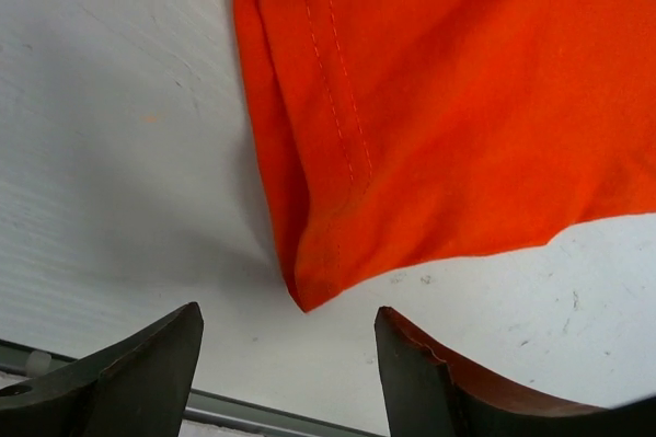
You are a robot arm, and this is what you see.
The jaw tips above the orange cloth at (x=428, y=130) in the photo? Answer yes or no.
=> No
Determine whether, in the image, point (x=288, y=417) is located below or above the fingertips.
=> Below
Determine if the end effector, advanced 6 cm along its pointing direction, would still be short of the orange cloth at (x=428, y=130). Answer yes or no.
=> no
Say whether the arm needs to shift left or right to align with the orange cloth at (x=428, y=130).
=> Right!
